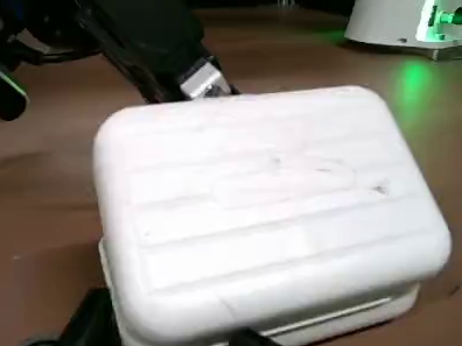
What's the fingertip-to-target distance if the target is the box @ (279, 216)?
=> 4.9 centimeters, roughly.
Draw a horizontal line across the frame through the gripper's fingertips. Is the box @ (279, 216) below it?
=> No.
